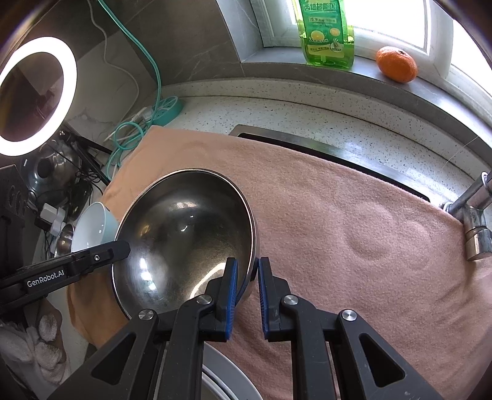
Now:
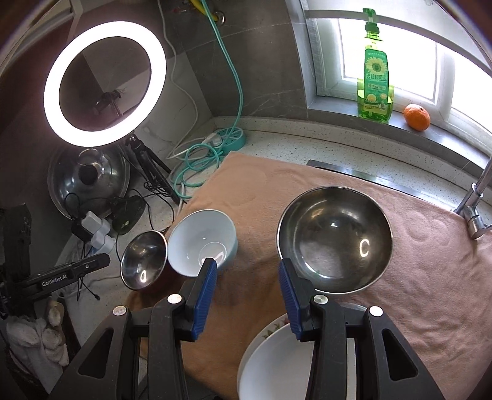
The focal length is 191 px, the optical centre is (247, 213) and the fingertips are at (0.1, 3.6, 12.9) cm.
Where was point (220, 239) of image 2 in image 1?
[104, 234]
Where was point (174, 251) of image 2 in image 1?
[79, 244]
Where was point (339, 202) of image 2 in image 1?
[194, 190]
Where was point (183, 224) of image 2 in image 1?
[84, 218]
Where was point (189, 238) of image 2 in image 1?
[90, 231]
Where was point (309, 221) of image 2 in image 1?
[162, 220]
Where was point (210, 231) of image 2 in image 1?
[103, 224]
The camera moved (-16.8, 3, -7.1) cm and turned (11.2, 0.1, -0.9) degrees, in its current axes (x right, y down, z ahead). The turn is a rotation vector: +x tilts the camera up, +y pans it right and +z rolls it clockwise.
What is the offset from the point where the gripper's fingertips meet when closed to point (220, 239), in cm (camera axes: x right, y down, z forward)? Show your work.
In image 1: (104, 234)
Lens distortion: too large to triangulate
Depth ≈ 28.8 cm
Right of the camera = (x − centre x) × depth / focal length = (220 − 247) × 28.8 / 191 = -4.1 cm
Down from the camera = (y − centre y) × depth / focal length = (239 − 213) × 28.8 / 191 = 3.9 cm
Offset = (right, down, depth) − fingertips = (-4.1, 3.9, 28.8) − (0.1, 3.6, 12.9) = (-4.2, 0.3, 15.9) cm
Between the fingers? no
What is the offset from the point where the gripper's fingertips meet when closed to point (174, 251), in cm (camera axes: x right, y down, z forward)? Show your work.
In image 1: (79, 244)
Lens distortion: too large to triangulate
Depth ≈ 27.2 cm
Right of the camera ≈ -11.1 cm
Down from the camera ≈ 5.8 cm
Offset = (right, down, depth) − fingertips = (-11.1, 5.8, 27.2) − (0.1, 3.6, 12.9) = (-11.2, 2.2, 14.3) cm
Between the fingers? no
